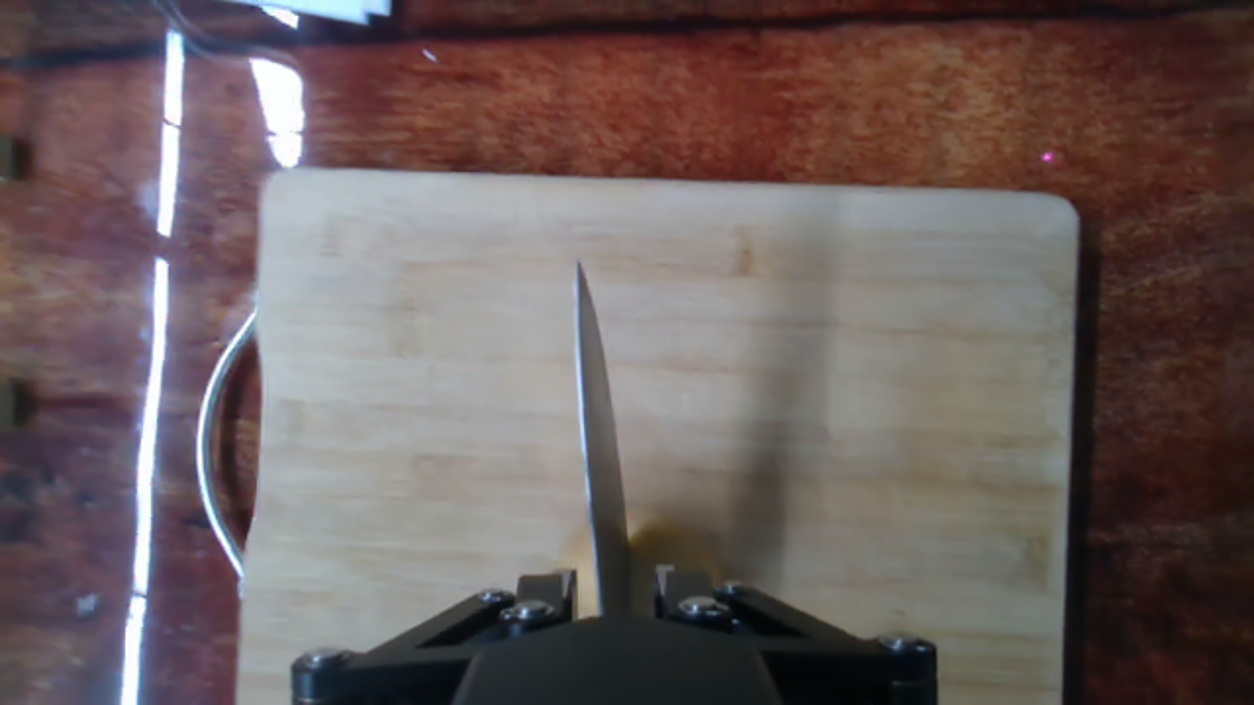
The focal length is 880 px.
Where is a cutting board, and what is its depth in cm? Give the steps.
Pixel: (837, 322)
Edges: (262, 435), (1069, 461)
Span in the image = sqrt((1069 - 262)^2 + (461 - 435)^2) = 807 px
Real span ≈ 32.9 cm
Depth = focal length * real span / span in the image = 880 * 32.9 / 807 = 35.9 cm
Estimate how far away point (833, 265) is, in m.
0.358
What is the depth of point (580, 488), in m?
0.364
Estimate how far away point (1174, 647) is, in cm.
36.3
